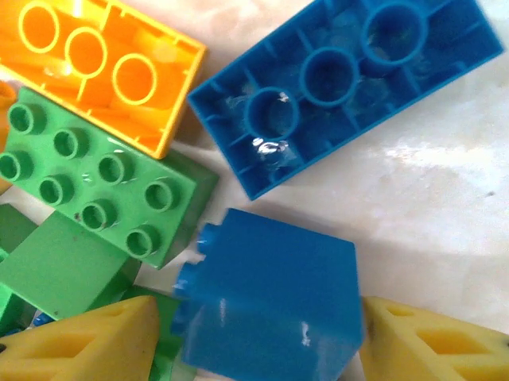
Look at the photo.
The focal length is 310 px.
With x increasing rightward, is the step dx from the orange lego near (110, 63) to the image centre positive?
Yes
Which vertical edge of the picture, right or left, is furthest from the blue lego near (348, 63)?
Left
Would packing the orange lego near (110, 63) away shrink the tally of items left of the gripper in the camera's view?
Yes
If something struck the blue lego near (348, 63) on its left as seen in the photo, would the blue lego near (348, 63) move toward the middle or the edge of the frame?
The edge
